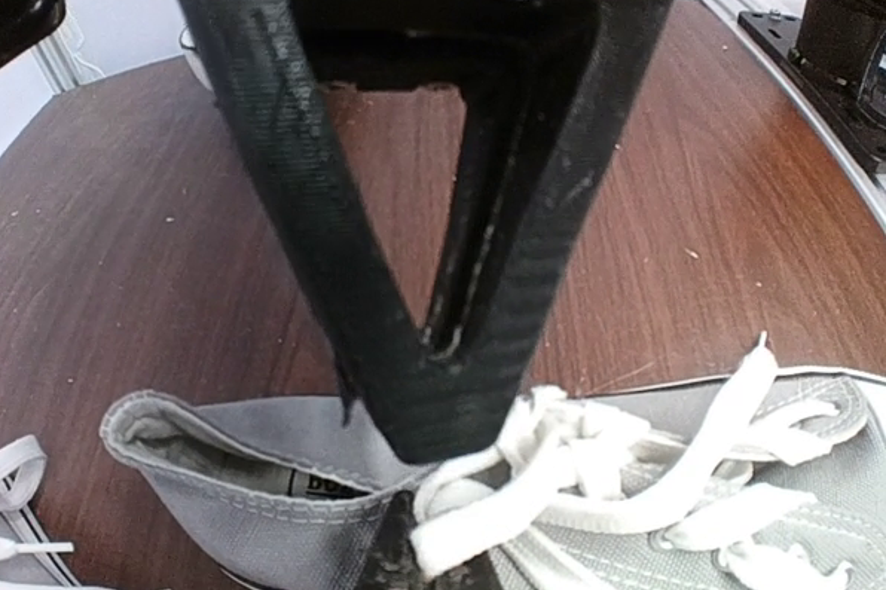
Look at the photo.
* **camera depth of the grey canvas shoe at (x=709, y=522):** 79 millimeters
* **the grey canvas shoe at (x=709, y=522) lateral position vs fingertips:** 56 millimeters to the right
